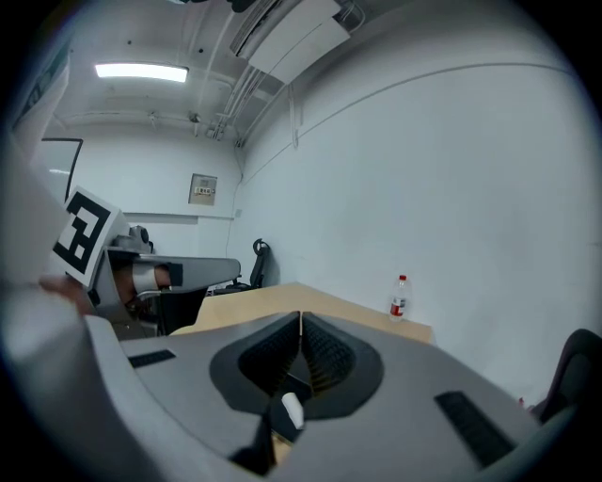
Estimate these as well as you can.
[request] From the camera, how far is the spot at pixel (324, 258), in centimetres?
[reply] 99.7 cm, roughly.
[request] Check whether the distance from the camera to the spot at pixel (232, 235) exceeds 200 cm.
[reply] yep
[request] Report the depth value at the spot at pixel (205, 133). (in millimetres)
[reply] I'd estimate 2031 mm.
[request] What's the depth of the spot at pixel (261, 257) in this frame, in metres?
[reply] I'd say 1.429 m.
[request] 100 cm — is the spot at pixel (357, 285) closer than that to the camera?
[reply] yep
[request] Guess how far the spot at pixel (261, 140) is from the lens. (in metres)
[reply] It's about 1.960 m away.
